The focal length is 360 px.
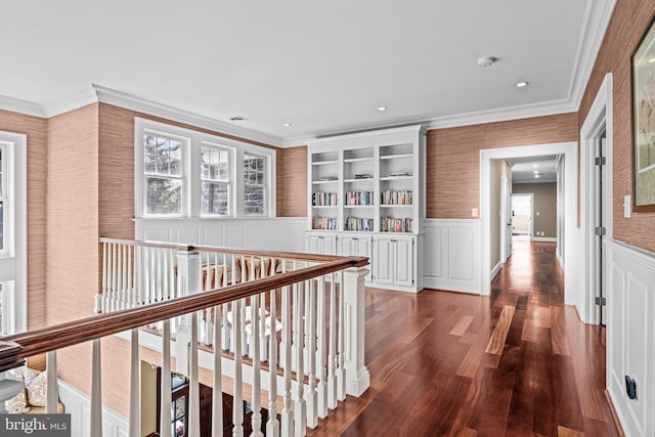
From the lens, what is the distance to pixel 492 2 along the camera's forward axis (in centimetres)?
247

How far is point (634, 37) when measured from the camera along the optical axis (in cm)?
186

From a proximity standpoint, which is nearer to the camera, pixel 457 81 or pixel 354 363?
pixel 354 363

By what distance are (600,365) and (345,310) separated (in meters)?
2.05

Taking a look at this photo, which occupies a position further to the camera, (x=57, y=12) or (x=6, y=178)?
(x=6, y=178)

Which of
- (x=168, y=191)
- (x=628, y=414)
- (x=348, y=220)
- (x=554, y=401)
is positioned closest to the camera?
(x=628, y=414)

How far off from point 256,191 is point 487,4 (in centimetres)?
490

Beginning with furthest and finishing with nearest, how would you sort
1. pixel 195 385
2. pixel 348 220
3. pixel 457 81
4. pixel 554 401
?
pixel 348 220 > pixel 457 81 > pixel 554 401 > pixel 195 385

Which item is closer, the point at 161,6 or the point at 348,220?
the point at 161,6

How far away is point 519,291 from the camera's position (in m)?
5.32

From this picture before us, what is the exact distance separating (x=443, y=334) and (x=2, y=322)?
523cm

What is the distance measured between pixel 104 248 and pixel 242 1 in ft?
10.4

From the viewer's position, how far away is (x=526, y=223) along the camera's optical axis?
16188 mm

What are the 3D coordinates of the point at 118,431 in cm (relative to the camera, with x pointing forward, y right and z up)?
(421, -243, -247)

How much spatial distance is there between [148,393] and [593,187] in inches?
227

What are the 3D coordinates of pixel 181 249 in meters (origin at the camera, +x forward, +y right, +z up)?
(3.36, -1.35, -0.28)

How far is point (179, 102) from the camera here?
4.68m

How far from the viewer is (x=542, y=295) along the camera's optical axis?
5.04 m

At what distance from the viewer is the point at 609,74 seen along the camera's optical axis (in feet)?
7.87

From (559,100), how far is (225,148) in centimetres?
479

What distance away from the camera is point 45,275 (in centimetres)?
476

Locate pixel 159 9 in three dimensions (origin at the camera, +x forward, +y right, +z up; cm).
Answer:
(255, -119, 147)

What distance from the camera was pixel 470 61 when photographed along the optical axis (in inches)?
134
